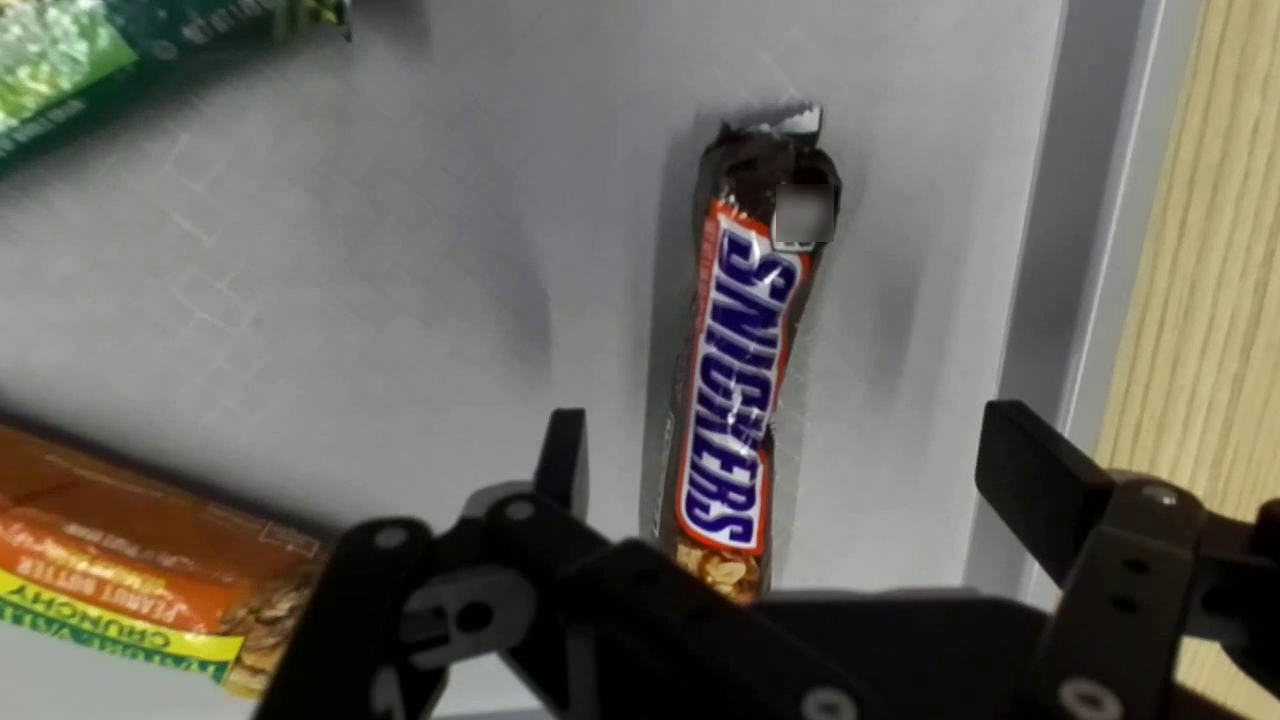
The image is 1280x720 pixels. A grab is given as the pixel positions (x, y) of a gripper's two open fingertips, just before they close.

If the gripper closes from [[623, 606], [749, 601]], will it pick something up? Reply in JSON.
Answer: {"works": false, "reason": "misses"}

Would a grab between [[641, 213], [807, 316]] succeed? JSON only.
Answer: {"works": true}

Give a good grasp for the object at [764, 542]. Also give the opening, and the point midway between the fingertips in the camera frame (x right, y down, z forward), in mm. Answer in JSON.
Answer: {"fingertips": [[629, 349], [809, 357]], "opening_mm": 45, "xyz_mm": [19, -2, 181]}

